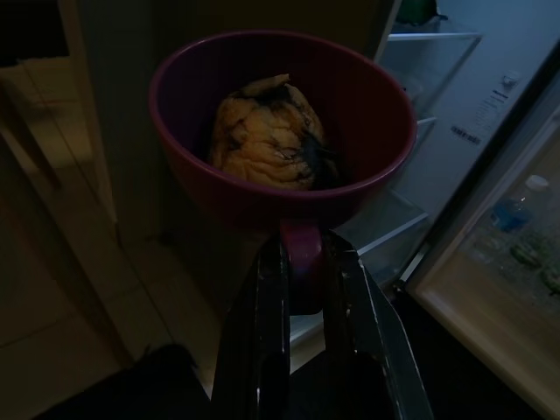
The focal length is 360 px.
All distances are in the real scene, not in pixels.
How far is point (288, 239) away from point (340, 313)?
0.089 ft

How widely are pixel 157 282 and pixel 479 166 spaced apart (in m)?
0.732

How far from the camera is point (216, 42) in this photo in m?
0.140

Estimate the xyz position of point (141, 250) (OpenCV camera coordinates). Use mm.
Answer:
(-357, 104, 895)

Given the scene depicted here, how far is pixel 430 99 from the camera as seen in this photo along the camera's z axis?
70.7cm

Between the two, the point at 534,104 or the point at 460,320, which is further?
the point at 460,320

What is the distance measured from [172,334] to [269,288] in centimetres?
76.1

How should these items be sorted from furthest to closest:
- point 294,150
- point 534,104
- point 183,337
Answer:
point 183,337, point 534,104, point 294,150

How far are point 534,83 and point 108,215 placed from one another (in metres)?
0.931

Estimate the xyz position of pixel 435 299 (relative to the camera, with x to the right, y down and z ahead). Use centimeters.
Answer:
(34.8, 20.7, 81.3)

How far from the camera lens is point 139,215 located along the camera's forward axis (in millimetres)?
863

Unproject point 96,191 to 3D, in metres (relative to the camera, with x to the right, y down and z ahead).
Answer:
(-0.524, -0.051, 0.998)

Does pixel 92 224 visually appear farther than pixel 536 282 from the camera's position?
Yes

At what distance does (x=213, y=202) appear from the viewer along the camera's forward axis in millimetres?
107

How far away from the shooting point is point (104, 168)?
775 millimetres

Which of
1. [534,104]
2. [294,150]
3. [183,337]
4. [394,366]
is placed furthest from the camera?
[183,337]

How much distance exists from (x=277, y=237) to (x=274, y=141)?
5.1cm

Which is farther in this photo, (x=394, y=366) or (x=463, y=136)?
(x=463, y=136)

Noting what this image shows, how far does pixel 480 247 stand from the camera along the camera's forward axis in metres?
0.680

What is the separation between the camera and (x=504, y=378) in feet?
2.355

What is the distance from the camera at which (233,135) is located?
0.138 metres

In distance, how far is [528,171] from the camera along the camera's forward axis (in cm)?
58.3

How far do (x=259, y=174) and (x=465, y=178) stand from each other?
655 millimetres
